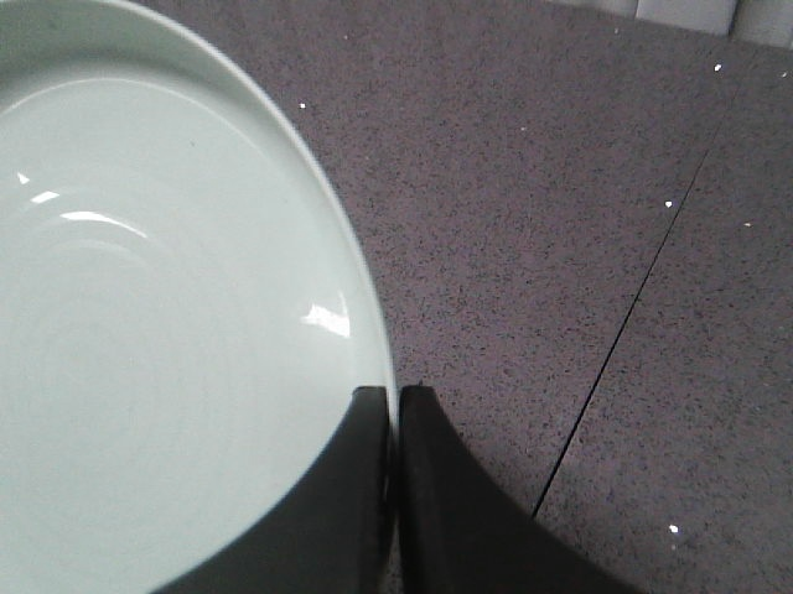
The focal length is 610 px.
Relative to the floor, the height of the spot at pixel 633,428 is 0.0 inches.
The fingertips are 11.0 inches off the floor.
